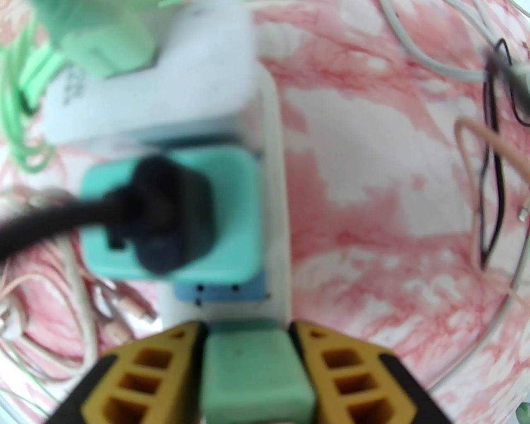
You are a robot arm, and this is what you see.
Prompt: Is the green plug at 256,380 inside 2.7 centimetres of the manipulator's finger tips?
A: Yes
B: No
Response: B

